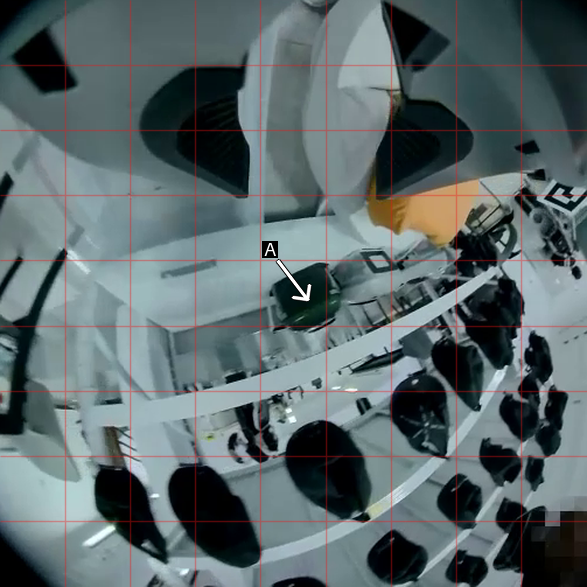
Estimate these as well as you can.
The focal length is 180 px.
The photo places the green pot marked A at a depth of 76 centimetres.
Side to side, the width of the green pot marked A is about 28 centimetres.
